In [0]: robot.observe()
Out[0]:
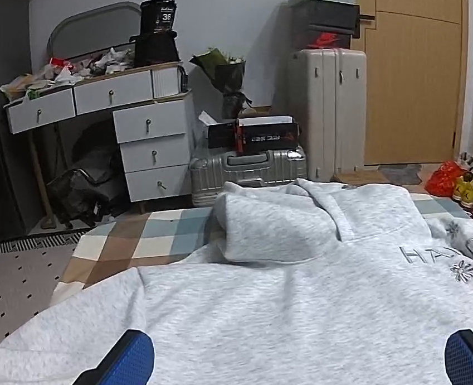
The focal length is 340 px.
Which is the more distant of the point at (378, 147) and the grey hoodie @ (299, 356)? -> The point at (378, 147)
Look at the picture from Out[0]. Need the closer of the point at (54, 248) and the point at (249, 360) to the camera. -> The point at (249, 360)
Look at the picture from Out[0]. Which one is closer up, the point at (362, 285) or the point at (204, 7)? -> The point at (362, 285)
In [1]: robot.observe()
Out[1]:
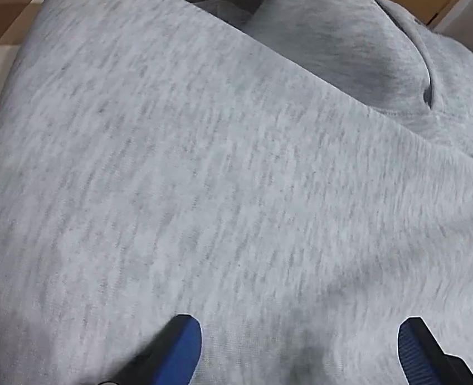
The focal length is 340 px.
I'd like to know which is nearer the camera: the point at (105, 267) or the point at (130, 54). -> The point at (105, 267)
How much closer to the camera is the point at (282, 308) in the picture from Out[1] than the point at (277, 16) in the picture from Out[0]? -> 1.62 metres
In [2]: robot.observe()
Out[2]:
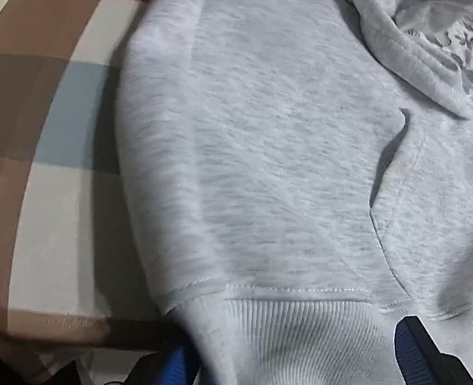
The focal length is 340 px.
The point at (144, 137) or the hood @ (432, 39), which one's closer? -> The point at (144, 137)
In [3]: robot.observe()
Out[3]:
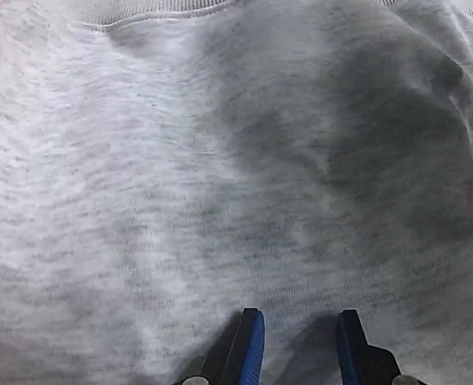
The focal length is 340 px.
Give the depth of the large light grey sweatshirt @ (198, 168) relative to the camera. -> 0.15 metres
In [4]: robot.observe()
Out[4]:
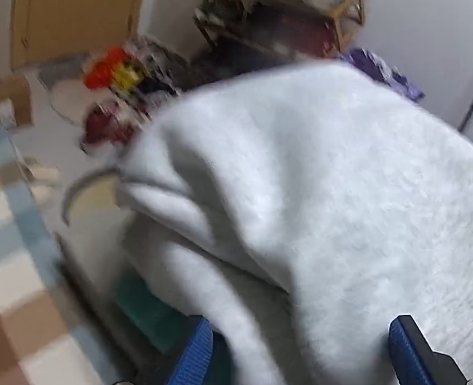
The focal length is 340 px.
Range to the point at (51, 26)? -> 1.57 metres
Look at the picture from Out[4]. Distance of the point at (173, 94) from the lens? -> 1.45 metres
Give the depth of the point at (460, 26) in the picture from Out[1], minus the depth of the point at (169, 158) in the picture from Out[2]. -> 1.54 metres
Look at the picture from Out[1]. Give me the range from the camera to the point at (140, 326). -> 0.10 metres
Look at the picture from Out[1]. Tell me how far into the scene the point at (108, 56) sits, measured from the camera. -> 0.12 metres
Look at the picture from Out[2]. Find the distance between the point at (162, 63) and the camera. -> 0.13 metres
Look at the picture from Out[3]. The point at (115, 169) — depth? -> 0.14 metres
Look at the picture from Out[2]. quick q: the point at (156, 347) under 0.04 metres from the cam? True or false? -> False
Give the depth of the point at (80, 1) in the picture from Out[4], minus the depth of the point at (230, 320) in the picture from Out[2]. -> 1.50 metres
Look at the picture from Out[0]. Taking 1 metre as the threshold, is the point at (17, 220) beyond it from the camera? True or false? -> True
